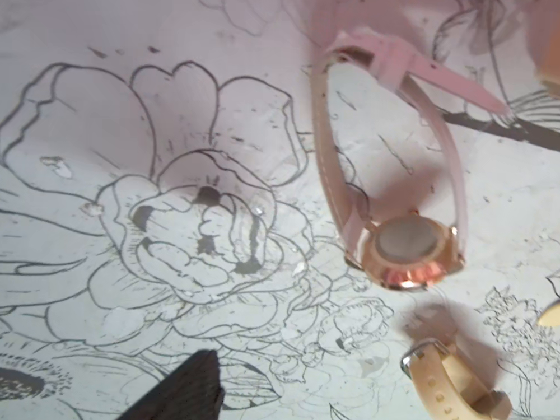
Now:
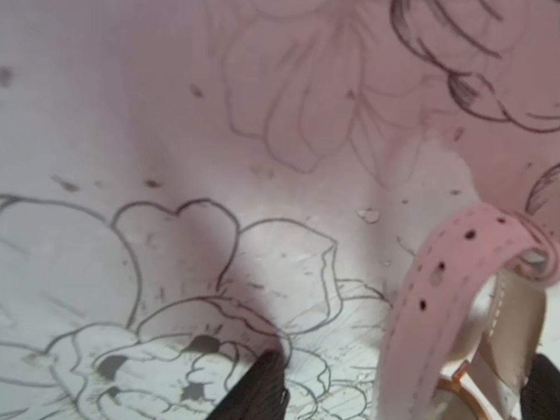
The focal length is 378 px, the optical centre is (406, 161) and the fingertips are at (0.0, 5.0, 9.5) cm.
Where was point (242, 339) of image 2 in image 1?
[235, 191]
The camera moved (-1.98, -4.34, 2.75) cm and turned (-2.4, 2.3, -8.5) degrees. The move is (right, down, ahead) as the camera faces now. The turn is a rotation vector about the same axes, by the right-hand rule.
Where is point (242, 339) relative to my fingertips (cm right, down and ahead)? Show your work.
In image 1: (235, 191)
Lens distortion: small
Without the rotation = (235, 191) rotated by (2.4, -2.3, 8.5) degrees = (215, 148)
Parallax in y = 148 - 339 = -191 px
Pixels from centre = 148 - 161 = -13 px
Depth = (focal length * move down - pixels from centre * move ahead) / parallax = (378 * (-4.34) - (-13) * 2.75) / (-191) = (-1640.52 - (-35.75)) / (-191) = -1604.77 / (-191) = 8.4 cm
Right of the camera: about -3.6 cm
Down from the camera: about 3.7 cm
Offset = (right, down, depth) - fingertips = (-3.6, 3.7, 8.4) - (0.0, 5.0, 9.5) = (-3.6, -1.3, -1.1) cm
Would closing now pinch that exact spot? maybe
